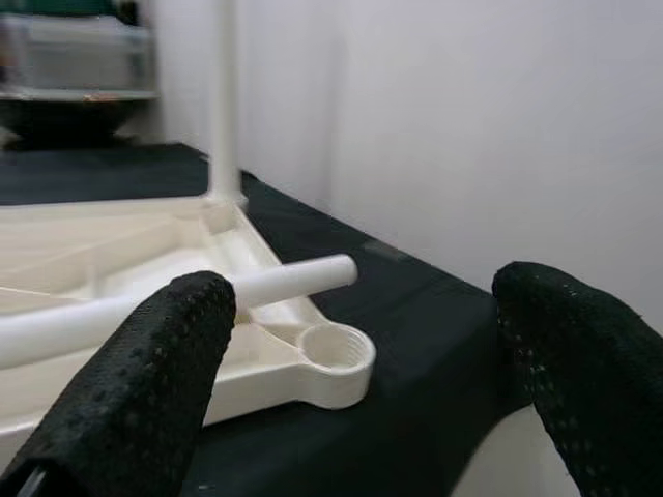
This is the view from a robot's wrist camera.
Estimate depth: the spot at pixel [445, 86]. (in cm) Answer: It's 48.1 centimetres away.
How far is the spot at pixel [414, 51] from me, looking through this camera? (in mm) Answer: That's 501 millimetres.
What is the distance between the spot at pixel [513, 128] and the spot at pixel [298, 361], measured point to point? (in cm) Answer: About 33.1 centimetres.
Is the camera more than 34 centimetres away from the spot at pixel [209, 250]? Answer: Yes.
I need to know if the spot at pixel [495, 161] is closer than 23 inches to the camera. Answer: Yes.
